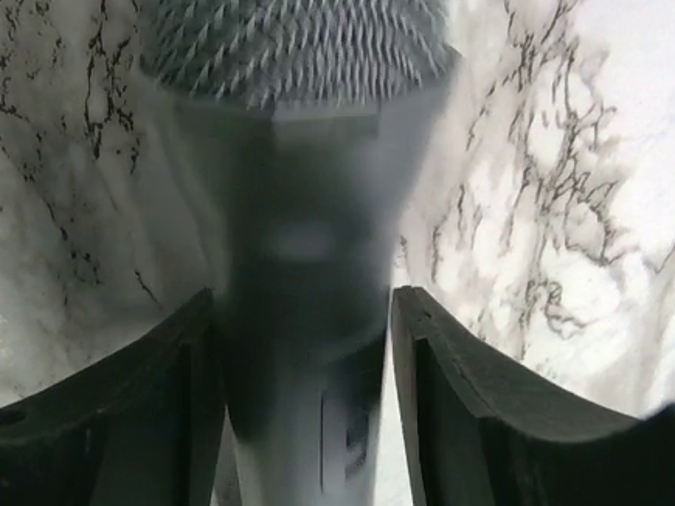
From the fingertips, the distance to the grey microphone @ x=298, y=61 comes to 70 mm.
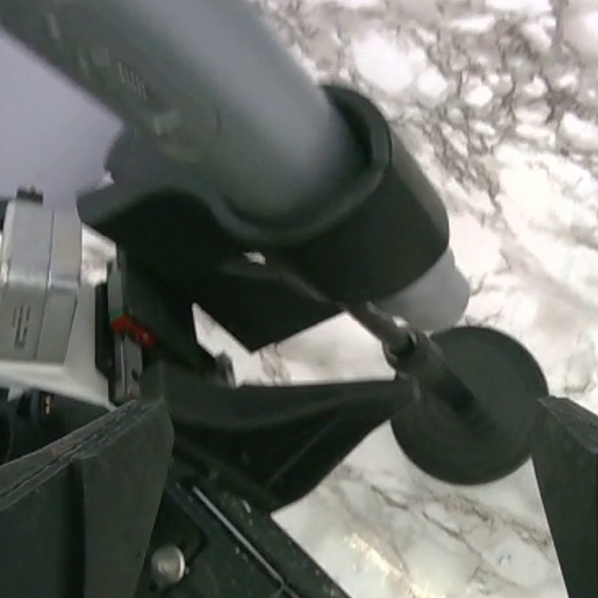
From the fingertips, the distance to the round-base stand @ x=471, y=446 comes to 292 mm.
